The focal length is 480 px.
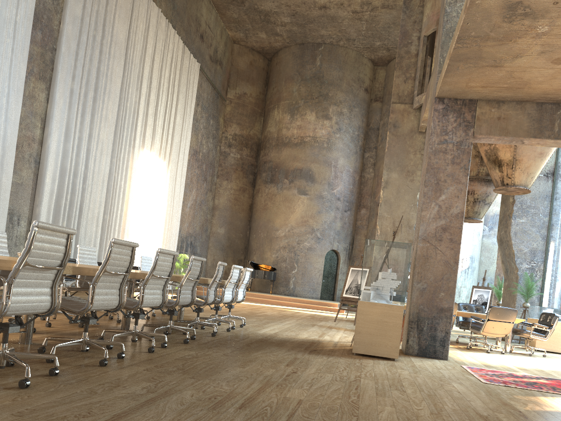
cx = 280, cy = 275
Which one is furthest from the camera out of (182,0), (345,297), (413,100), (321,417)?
(182,0)

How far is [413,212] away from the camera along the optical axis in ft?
45.7

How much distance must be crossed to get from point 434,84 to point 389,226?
22.6 ft

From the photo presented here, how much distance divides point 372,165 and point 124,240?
20035 mm

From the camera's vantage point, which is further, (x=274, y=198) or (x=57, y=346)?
(x=274, y=198)

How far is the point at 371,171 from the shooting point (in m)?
22.6

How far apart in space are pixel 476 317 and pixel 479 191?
7.57 metres

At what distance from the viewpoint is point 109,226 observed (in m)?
13.2

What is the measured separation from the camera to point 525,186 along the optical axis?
11119mm

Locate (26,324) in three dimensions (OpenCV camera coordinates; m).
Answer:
(-1.74, 0.33, 3.30)

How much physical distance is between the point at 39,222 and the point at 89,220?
10073 millimetres

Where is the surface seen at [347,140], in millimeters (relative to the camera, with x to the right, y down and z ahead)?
(2974, -6055, 21514)

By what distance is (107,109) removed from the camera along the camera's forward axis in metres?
12.5

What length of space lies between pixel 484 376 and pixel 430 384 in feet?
4.32

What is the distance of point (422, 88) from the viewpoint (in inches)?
556

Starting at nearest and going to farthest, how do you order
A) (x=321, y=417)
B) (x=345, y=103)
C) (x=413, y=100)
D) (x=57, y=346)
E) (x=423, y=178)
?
(x=321, y=417), (x=57, y=346), (x=423, y=178), (x=413, y=100), (x=345, y=103)

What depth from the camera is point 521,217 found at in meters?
12.9

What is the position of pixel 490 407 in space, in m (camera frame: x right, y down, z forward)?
(1.77, 1.11, 4.05)

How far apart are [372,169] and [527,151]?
474 inches

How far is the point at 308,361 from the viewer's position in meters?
5.34

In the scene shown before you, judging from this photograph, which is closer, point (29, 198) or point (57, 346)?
point (57, 346)

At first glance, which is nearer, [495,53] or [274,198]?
[495,53]

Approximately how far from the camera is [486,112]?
7.04 meters
